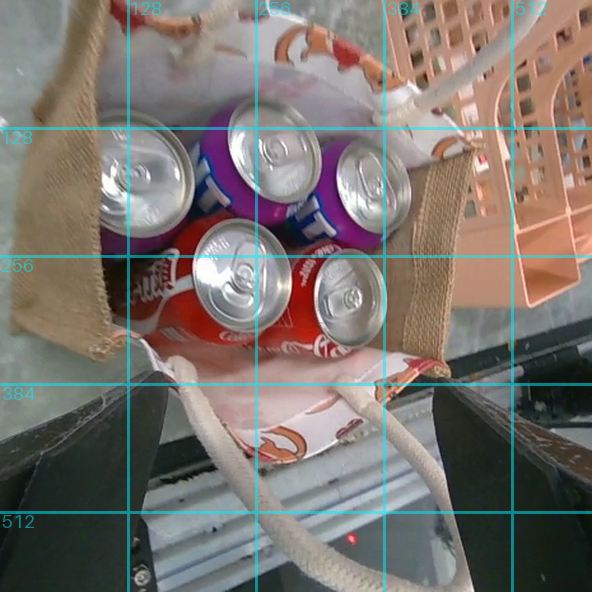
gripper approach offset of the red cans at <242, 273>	82 millimeters
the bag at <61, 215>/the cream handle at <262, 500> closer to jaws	the cream handle
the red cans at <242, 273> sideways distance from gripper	29 millimeters left
